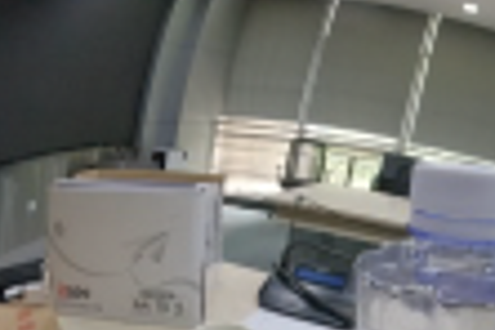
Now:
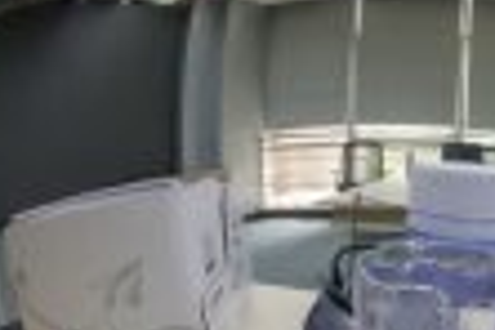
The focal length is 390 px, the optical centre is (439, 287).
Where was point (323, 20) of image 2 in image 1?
[296, 17]
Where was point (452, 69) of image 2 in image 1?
[407, 83]
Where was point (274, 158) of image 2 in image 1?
[224, 143]
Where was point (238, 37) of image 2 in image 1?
[216, 21]
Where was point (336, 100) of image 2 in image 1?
[292, 96]
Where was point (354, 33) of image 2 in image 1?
[323, 34]
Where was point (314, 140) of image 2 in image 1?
[265, 132]
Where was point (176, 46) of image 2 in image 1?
[158, 20]
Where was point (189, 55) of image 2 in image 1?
[168, 31]
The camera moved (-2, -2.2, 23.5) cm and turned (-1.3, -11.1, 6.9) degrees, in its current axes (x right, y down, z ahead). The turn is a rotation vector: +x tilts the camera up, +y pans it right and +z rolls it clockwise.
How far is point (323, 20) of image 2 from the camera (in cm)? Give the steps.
In image 1: (296, 17)
Lens distortion: too large to triangulate
Depth by eye ≈ 402.2 cm
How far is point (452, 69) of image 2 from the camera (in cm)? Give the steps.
In image 1: (407, 83)
Lens distortion: too large to triangulate
Depth by eye ≈ 428.7 cm
